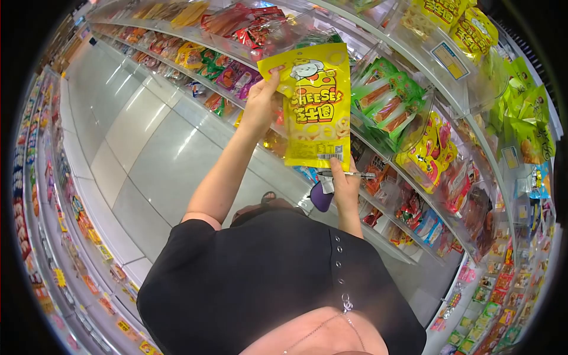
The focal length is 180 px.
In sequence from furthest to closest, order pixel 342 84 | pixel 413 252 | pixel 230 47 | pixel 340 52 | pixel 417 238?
pixel 413 252
pixel 417 238
pixel 230 47
pixel 342 84
pixel 340 52

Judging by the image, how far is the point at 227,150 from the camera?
11.85 inches

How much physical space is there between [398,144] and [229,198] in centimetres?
49.4

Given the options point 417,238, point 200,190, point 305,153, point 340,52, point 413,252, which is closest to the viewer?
point 340,52

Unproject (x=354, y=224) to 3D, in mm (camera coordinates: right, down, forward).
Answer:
(142, 93, 370)

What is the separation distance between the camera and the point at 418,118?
453 millimetres

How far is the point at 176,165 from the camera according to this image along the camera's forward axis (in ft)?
3.754

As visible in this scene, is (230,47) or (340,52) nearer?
(340,52)

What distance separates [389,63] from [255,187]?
1.166 metres

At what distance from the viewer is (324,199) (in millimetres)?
553

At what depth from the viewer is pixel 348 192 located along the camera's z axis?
1.175 ft

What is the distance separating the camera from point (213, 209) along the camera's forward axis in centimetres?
32.4

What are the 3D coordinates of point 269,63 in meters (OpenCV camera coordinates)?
(-0.032, -0.188, 0.245)

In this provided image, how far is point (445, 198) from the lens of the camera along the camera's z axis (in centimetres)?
47.3

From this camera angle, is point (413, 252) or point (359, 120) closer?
point (359, 120)

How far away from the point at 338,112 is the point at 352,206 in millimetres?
192

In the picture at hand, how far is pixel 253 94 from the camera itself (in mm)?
272

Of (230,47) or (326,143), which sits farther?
(230,47)

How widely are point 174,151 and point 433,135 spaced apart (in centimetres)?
156.1

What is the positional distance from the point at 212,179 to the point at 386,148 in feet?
1.529

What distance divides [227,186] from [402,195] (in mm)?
791

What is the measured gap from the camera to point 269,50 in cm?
48.2

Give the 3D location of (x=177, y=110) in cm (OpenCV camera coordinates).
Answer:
(-97.8, -62.0, 128.3)
